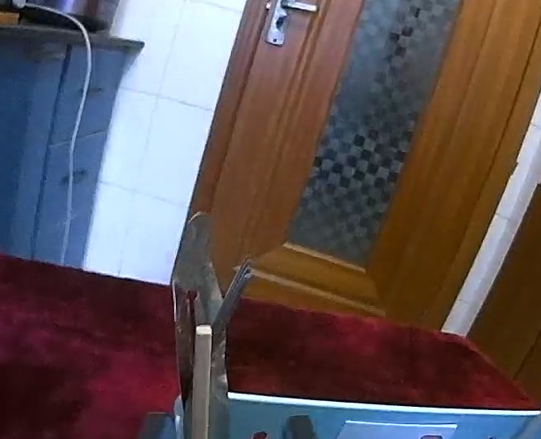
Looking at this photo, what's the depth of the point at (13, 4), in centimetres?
approximately 87.6 cm
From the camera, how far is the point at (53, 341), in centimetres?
approximately 32.5 cm
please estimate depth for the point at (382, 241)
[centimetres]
approximately 149.9 cm
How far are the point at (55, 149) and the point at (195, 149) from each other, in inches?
approximately 17.9 in
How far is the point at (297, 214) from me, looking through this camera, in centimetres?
approximately 149.4 cm
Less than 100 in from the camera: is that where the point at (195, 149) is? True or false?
true
